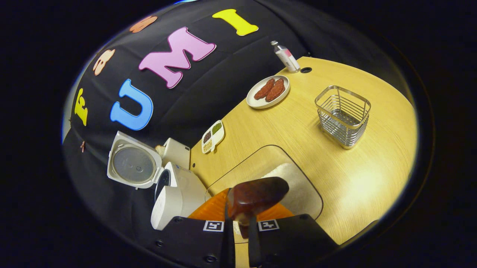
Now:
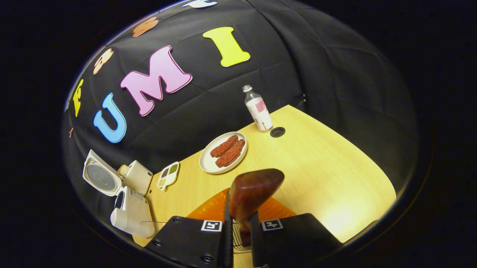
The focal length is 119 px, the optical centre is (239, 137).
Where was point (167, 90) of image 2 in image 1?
[194, 58]
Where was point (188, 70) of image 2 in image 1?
[210, 41]
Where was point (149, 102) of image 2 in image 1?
[176, 73]
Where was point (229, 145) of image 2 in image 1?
[270, 86]
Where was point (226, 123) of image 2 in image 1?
[256, 77]
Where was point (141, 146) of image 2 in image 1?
[172, 123]
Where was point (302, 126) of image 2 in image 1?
[322, 66]
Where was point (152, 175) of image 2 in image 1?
[189, 149]
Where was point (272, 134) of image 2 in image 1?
[303, 72]
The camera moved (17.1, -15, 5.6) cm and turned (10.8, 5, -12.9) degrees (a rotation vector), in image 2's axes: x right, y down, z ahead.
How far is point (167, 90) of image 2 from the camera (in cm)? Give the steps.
Match in image 1: (194, 58)
Lens distortion: too large to triangulate
Depth by eye ≈ 46.0 cm
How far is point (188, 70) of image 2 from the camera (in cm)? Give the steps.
Match in image 1: (210, 41)
Lens distortion: too large to triangulate
Depth by eye ≈ 44.4 cm
